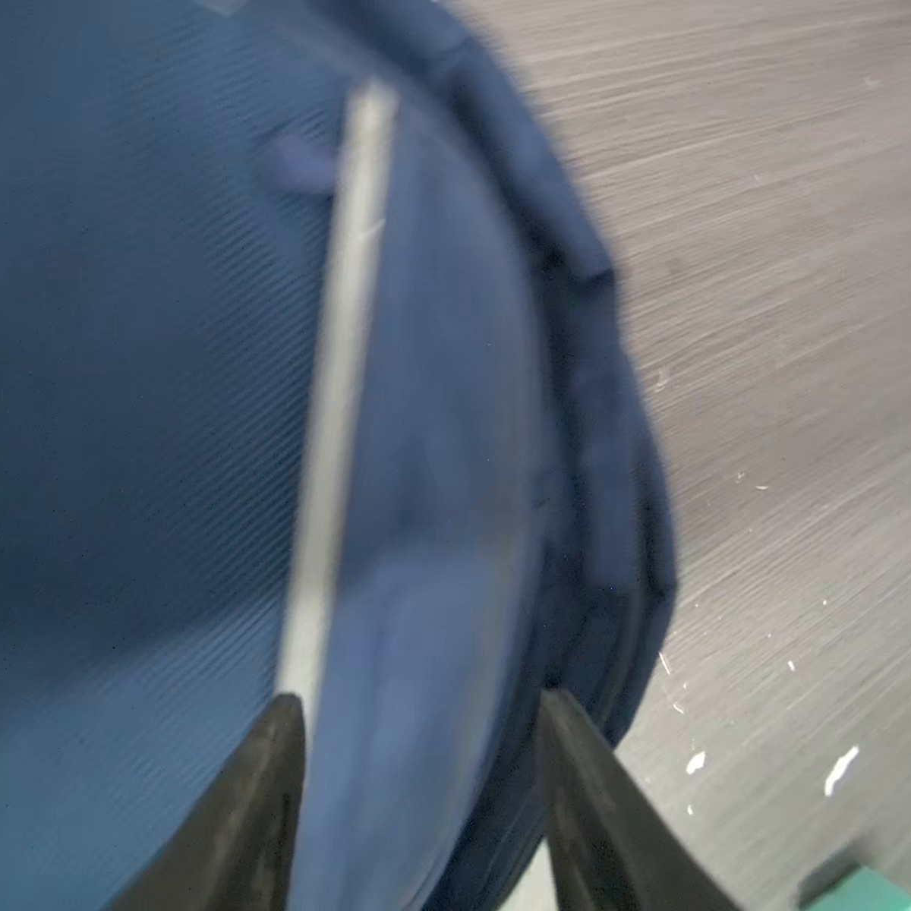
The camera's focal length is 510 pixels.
Query: is the grey reflective strip near 354,251 left of the jaws
Result: Yes
Query: Alignment to the backpack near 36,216, two components please: lateral and vertical. Reply in plain English.
Result: 0.076 m left and 0.079 m up to line up with the backpack.
Query: How much approach distance remains between the fingertips and the grey reflective strip near 354,251? Tell me briefly.
Result: I'd say 0.068 m.
